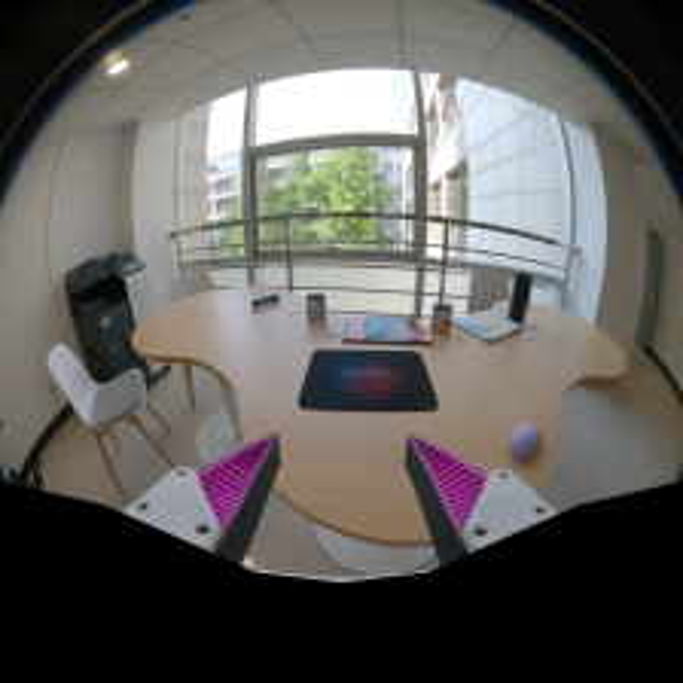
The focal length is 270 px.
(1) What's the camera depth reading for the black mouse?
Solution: black mouse not found
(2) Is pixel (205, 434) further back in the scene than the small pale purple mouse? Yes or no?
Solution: yes
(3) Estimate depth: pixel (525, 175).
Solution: 2221 millimetres
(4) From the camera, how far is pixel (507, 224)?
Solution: 2997 millimetres
